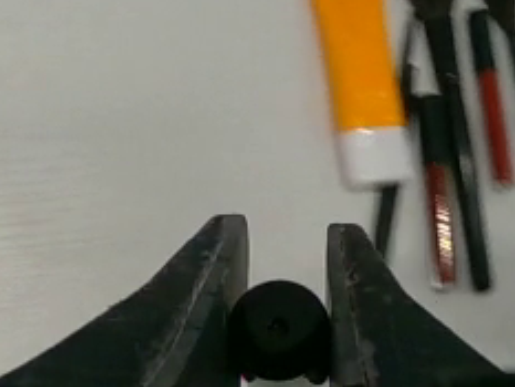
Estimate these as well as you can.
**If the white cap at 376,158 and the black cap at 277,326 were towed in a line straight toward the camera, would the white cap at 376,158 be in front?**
no

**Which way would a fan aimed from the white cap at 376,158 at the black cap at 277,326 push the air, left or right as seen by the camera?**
left

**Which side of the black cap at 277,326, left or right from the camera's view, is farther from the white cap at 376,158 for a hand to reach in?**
left

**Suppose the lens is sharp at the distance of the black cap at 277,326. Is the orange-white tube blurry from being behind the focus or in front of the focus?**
behind the focus

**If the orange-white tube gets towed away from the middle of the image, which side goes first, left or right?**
right

